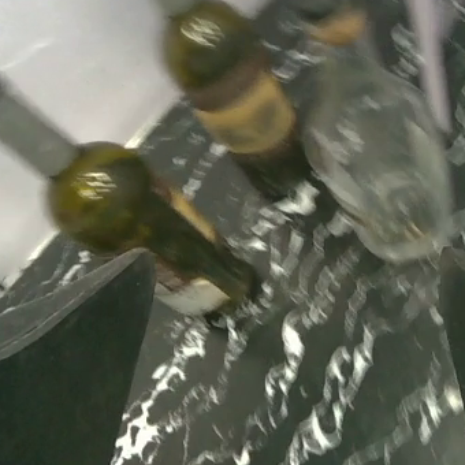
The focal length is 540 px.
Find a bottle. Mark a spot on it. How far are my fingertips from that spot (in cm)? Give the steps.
Where the fingertips would meet: at (294, 264), depth: about 14.9 cm
Bottle: at (110, 201), depth: about 32.8 cm
Forward = object depth - fingertip depth = 32.8 - 14.9 = 17.9 cm
Right of the fingertips: about -11.5 cm
Down from the fingertips: about -1.4 cm
Total distance = sqrt(forward^2 + right^2 + down^2) = sqrt(17.9^2 + (-11.5)^2 + (-1.4)^2) = 21.3 cm
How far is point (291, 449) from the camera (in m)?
0.411
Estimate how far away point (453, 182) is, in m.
0.483
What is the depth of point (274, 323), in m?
0.469
